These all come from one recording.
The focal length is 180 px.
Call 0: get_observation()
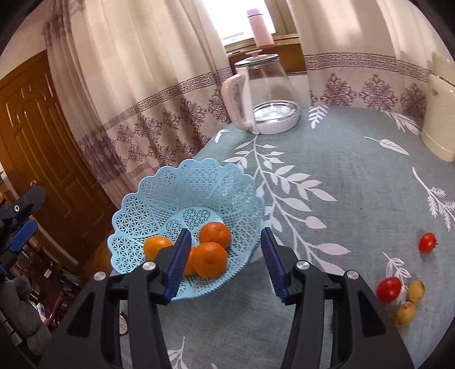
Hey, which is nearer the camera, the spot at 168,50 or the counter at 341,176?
the counter at 341,176
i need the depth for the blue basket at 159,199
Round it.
0.28 m
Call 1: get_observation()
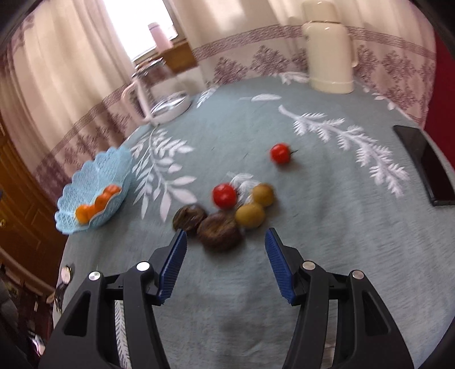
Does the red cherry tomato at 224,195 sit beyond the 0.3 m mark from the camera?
no
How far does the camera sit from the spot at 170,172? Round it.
0.29 m
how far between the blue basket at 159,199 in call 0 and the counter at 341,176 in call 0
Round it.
0.30 m
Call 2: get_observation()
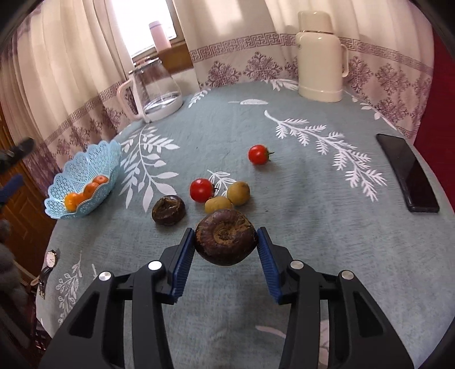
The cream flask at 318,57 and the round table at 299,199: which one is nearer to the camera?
the round table
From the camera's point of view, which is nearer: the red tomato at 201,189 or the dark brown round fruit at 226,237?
the dark brown round fruit
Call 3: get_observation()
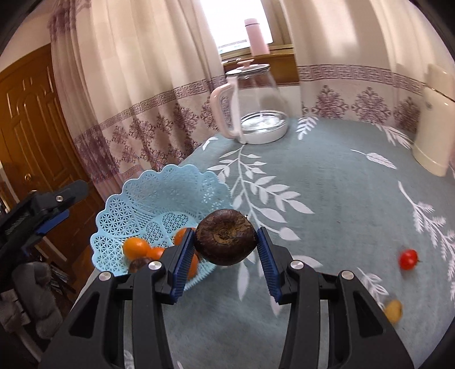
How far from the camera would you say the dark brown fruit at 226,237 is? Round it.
0.11 m
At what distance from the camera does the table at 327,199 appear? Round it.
0.23 m
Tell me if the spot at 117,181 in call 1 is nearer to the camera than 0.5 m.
yes
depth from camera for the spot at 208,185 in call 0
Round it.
0.28 m
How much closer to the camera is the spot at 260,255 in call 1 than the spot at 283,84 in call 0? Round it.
0.21 m
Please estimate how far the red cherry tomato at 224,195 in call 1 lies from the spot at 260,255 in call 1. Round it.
0.07 m
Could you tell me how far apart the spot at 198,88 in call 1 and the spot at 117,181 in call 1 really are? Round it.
0.51 m
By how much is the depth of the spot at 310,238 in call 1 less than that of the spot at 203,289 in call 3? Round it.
0.04 m
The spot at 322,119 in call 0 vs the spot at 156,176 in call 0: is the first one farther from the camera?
yes
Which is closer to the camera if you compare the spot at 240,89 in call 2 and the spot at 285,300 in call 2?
the spot at 285,300 in call 2
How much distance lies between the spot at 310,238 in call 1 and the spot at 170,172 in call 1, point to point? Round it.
0.24 m
